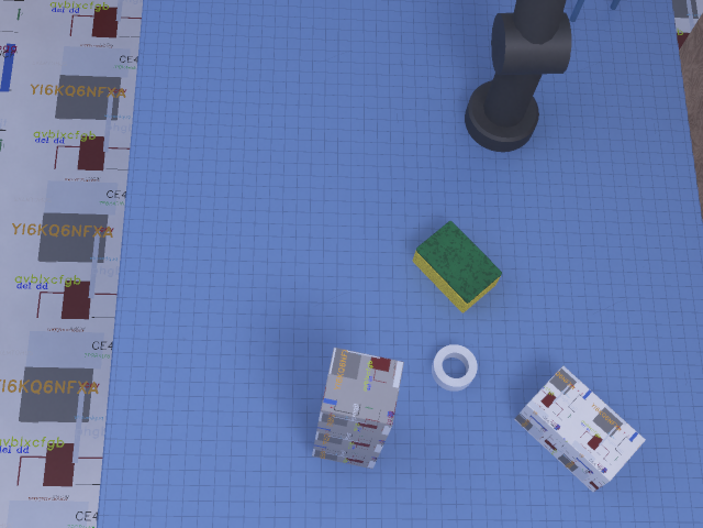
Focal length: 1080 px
The direct distance between the sponge seen at <456, 266> and the box seen at <357, 407> works out to 0.31 meters.
The sponge seen at <456, 266> appears at a camera distance of 1.30 meters.
The range from the camera to the box seen at <357, 407> is 1.05 meters.
